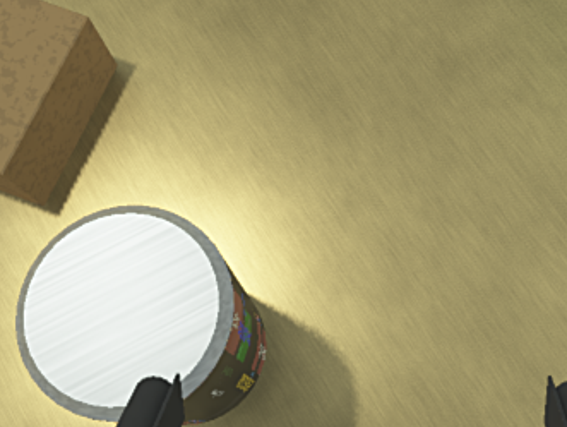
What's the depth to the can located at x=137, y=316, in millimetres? 238 mm
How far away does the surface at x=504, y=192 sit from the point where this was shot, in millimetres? 365 mm
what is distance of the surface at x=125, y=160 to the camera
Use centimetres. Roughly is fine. 38 cm
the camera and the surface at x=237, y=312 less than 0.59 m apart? yes
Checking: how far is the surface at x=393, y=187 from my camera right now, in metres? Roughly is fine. 0.37 m
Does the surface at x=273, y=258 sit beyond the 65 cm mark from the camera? no
